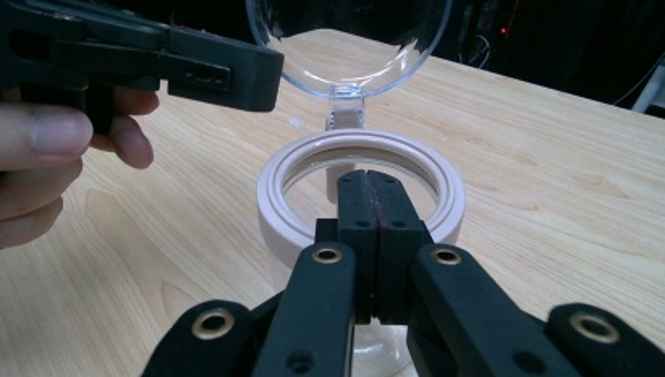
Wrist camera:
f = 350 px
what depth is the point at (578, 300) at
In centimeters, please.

19.8

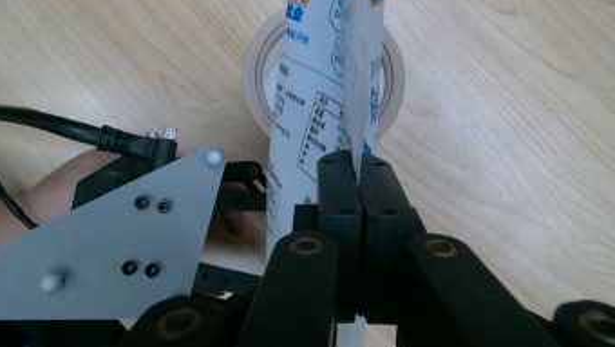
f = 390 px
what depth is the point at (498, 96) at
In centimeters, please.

28.3

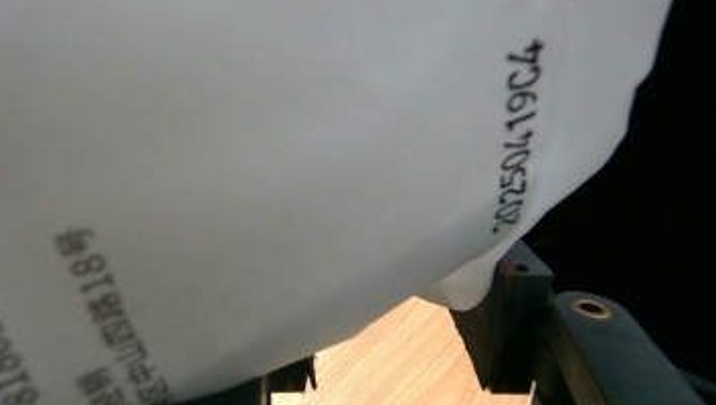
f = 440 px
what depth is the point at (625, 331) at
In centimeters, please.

6.8

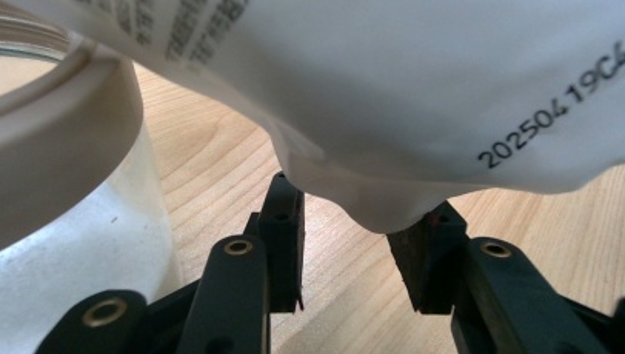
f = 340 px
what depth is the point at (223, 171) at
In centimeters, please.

17.5

